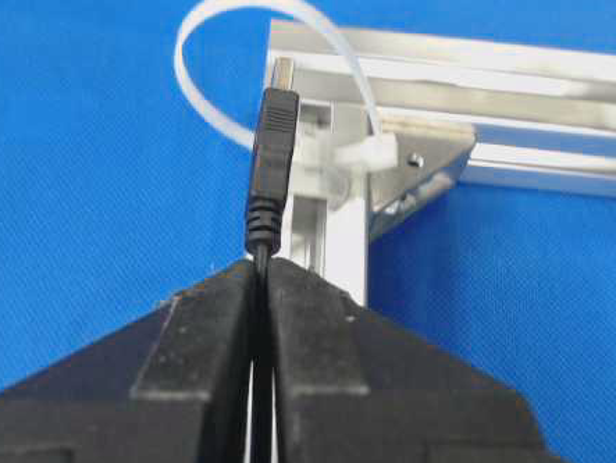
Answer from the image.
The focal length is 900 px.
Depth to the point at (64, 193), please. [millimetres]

247 mm

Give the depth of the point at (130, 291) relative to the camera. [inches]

9.2 in

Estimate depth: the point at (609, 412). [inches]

9.0 in

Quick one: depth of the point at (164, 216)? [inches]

9.7 in

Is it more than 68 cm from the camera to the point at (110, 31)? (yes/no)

no

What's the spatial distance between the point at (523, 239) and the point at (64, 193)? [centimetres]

12.8 cm

